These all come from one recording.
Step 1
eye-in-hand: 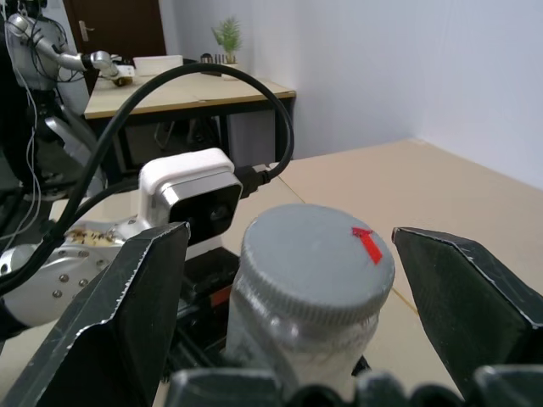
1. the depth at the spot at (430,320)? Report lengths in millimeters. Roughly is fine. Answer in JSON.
{"estimate_mm": 84}
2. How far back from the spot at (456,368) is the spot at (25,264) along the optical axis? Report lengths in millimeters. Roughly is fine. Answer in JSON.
{"estimate_mm": 107}
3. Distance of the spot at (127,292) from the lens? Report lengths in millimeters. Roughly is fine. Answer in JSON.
{"estimate_mm": 62}
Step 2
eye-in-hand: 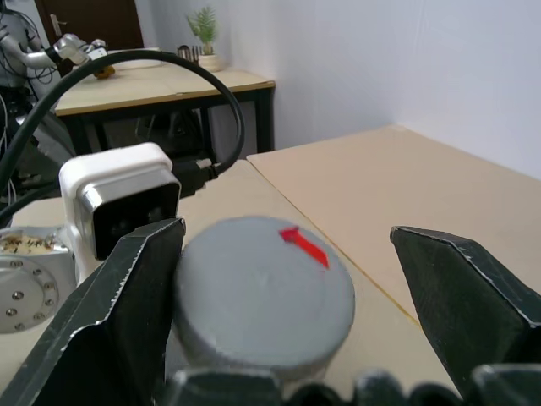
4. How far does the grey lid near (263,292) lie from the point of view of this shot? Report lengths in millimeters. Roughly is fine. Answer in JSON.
{"estimate_mm": 82}
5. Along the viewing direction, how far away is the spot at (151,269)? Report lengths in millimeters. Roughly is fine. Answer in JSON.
{"estimate_mm": 70}
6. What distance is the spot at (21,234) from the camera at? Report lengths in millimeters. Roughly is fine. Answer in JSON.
{"estimate_mm": 198}
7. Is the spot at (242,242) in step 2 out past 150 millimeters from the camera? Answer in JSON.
{"estimate": false}
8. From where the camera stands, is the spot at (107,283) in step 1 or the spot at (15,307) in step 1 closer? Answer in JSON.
{"estimate": "spot at (107,283) in step 1"}
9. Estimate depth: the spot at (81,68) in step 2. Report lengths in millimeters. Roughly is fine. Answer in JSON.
{"estimate_mm": 173}
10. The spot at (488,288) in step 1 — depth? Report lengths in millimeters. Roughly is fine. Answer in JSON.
{"estimate_mm": 64}
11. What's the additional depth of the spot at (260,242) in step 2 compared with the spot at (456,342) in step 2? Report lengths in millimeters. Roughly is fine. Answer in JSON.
{"estimate_mm": 22}
